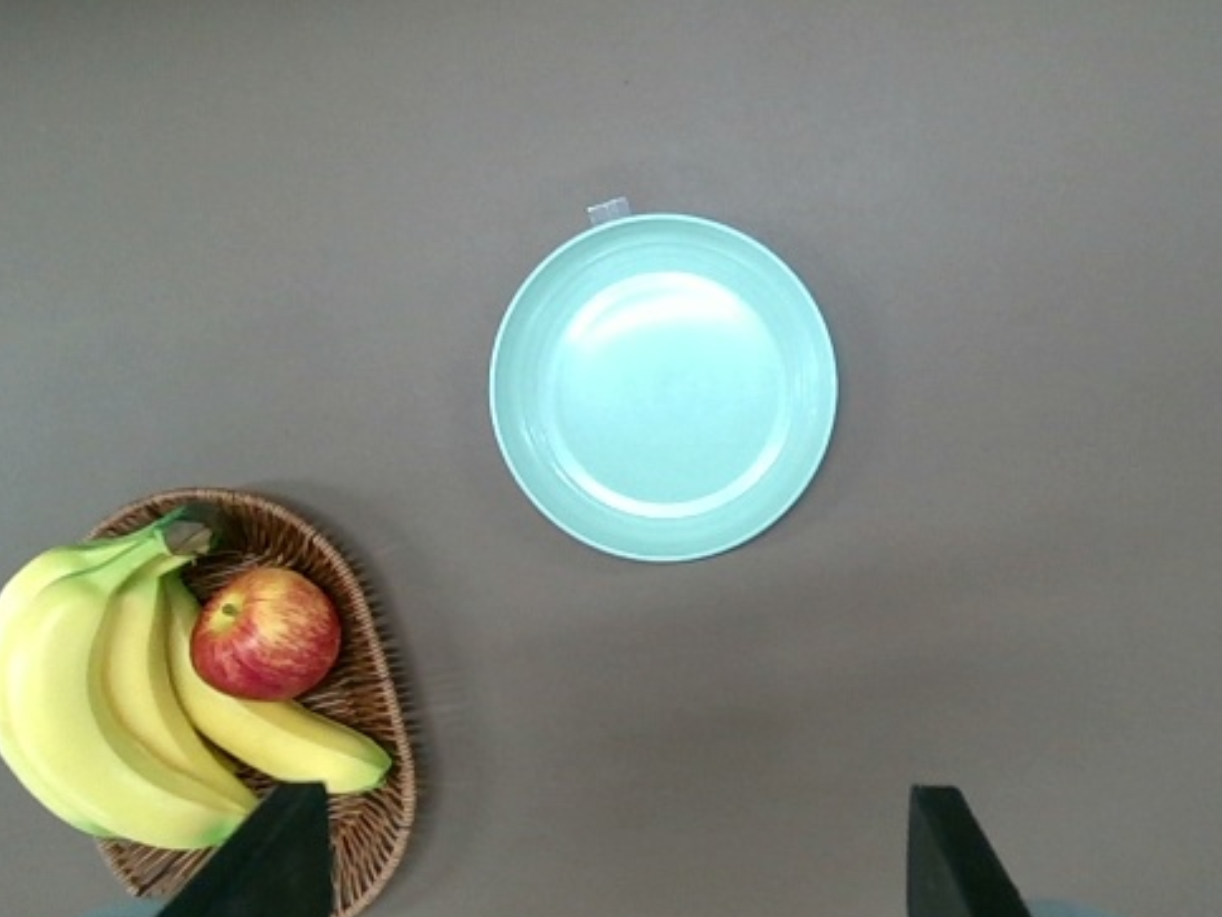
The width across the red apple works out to 3 inches.
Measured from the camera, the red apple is 21 inches away.
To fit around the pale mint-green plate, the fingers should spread 8 inches.
